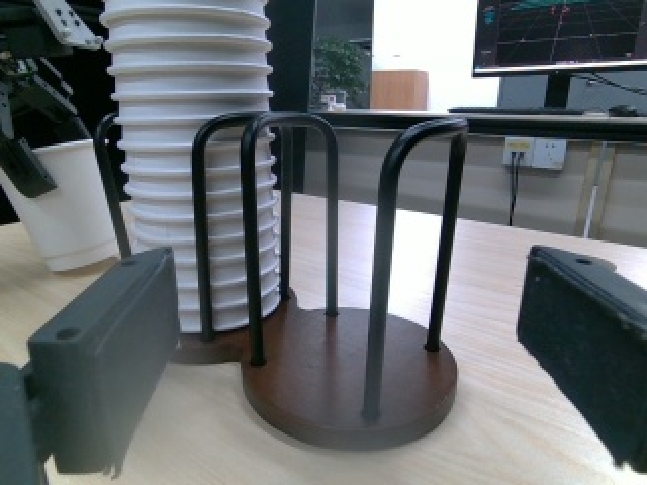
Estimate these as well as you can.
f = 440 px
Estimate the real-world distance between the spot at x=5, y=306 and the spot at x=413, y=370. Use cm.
~27.9 centimetres
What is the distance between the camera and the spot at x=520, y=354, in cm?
The camera is 25.2 centimetres from the spot at x=520, y=354.
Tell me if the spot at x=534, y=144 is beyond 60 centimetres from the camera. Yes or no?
yes
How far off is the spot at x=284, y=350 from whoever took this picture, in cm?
The camera is 23.0 centimetres from the spot at x=284, y=350.
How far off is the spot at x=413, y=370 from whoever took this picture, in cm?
Somewhere near 21.4 centimetres.
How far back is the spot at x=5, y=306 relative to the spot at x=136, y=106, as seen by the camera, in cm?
The spot at x=5, y=306 is farther by 8.7 centimetres.
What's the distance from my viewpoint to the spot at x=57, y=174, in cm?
32.3 centimetres or so.
